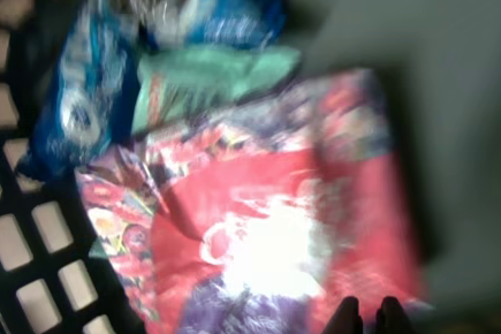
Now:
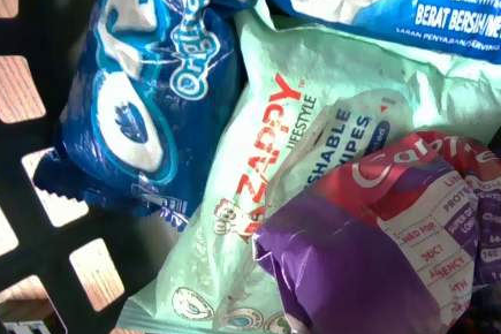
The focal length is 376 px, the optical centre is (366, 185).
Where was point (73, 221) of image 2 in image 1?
[35, 192]
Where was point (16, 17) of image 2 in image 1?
[5, 72]
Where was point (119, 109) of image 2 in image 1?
[71, 106]
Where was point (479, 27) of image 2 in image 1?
[234, 36]
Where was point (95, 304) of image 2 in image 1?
[49, 248]
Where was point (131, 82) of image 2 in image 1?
[79, 87]
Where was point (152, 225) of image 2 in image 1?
hidden
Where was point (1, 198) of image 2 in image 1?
out of view
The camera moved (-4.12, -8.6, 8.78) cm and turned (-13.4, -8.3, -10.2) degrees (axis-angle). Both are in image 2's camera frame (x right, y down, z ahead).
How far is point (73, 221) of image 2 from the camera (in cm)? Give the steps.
In image 1: (35, 192)
Lens distortion: small
With the camera's turn undone = (35, 192) rotated by (13.4, 8.3, 10.2) degrees = (122, 56)
Disparity in y = 56 − 221 = -165 px
Pixels from centre = 56 − 185 = -129 px
Depth = (focal length × move down − pixels from centre × move ahead) / disparity = (376 × (-8.6) − (-129) × 8.78) / (-165) = (-3233.6 − (-1132.62)) / (-165) = -2100.98 / (-165) = 12.7 cm
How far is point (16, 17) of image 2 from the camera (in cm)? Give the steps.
In image 1: (5, 72)
Lens distortion: small
With the camera's turn undone = (5, 72) rotated by (13.4, 8.3, 10.2) degrees = (95, -72)
Disparity in y = -72 − 17 = -89 px
Pixels from centre = -72 − 185 = -257 px
Depth = (focal length × move down − pixels from centre × move ahead) / disparity = (376 × (-8.6) − (-257) × 8.78) / (-89) = (-3233.6 − (-2256.46)) / (-89) = -977.14 / (-89) = 11.0 cm
